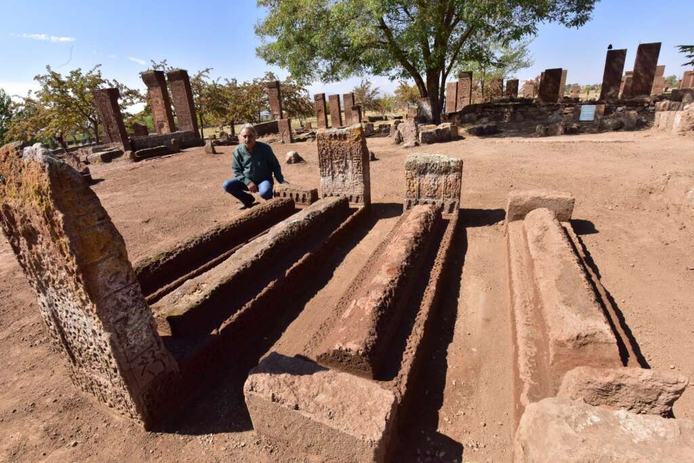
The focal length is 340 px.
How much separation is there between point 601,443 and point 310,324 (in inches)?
86.4

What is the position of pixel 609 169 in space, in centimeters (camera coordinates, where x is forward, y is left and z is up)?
(685, -525, 125)

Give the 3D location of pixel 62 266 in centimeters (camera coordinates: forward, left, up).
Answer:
(169, 140, -17)

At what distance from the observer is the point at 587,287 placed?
2.48 metres

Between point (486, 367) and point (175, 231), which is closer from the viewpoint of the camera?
point (486, 367)

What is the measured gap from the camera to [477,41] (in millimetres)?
14914

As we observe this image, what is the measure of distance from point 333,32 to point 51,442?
14.5 meters

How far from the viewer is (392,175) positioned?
312 inches

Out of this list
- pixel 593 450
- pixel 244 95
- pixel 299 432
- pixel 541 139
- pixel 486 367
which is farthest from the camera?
pixel 244 95

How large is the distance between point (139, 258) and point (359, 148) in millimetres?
3192

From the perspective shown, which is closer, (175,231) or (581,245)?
(581,245)

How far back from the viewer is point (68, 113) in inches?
781

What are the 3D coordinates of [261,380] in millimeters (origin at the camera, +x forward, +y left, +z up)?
(1826, 454, -795)

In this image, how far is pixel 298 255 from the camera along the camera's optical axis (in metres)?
3.79

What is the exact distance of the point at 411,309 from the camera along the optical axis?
2.81 meters

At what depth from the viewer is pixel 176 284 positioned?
3.33 meters

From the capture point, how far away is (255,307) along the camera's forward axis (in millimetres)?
2936

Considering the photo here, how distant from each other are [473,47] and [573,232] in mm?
13828

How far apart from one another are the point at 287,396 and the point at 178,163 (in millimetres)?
11694

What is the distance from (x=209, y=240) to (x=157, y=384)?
6.83 feet

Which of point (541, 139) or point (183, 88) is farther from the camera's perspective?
point (183, 88)

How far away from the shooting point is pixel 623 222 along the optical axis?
15.2 ft

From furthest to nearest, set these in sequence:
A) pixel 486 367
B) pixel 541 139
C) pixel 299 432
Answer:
1. pixel 541 139
2. pixel 486 367
3. pixel 299 432
